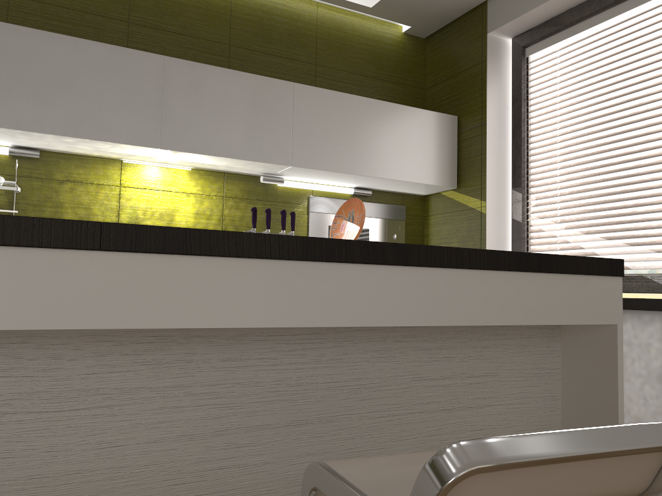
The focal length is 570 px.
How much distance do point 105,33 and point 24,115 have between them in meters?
0.72

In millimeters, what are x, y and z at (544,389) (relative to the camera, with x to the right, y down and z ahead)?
(683, 452, 1833)

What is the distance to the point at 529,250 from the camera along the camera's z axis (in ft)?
10.3

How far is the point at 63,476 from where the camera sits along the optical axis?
1.18 m

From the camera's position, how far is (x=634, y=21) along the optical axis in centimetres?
1092

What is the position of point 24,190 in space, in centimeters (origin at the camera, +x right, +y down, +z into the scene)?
(-139, -26, 261)

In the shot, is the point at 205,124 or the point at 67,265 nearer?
the point at 67,265

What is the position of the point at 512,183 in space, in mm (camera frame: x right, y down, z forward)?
(1016, -363, 3202)

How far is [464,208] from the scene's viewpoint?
3312 millimetres

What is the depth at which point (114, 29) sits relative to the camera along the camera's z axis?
2825mm

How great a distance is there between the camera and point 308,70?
3.32m

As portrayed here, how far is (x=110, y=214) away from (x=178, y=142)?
515mm

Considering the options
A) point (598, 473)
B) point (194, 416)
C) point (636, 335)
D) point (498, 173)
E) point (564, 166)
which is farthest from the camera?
point (498, 173)

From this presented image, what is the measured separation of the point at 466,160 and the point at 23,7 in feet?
7.81

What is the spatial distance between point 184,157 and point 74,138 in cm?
49

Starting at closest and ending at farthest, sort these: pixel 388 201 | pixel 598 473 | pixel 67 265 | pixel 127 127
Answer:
1. pixel 598 473
2. pixel 67 265
3. pixel 127 127
4. pixel 388 201

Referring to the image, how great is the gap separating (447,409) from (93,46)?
206 cm

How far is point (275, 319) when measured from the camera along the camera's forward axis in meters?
1.20

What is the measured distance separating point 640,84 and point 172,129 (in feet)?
35.5

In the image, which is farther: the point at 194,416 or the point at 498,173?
the point at 498,173

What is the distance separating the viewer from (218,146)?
2.70m

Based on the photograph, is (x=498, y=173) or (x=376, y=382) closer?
(x=376, y=382)

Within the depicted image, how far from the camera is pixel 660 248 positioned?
2.48 meters
